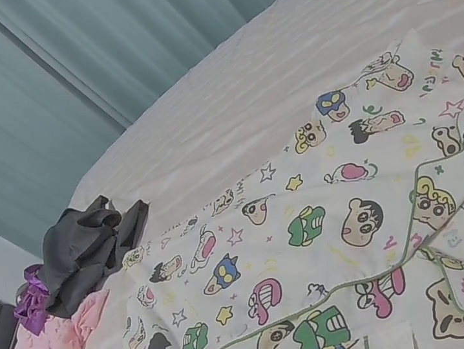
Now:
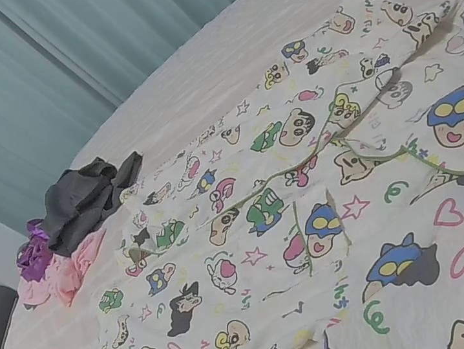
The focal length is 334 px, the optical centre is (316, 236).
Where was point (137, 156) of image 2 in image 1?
[143, 205]
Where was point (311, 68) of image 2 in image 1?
[357, 134]
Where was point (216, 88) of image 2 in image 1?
[233, 134]
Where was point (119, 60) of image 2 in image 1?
[128, 80]
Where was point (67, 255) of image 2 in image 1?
[67, 317]
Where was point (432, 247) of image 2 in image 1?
out of view
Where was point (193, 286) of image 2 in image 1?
out of view
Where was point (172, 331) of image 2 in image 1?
out of view
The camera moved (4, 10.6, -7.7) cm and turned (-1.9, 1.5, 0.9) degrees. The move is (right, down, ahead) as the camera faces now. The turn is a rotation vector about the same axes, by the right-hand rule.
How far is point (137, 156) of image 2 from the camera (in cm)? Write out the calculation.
Match in image 1: (143, 205)
Lens distortion: too large to triangulate
Depth by eye ≈ 69.6 cm
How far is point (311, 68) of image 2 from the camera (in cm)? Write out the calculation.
Match in image 1: (357, 134)
Lens distortion: too large to triangulate
Depth by eye ≈ 42.0 cm
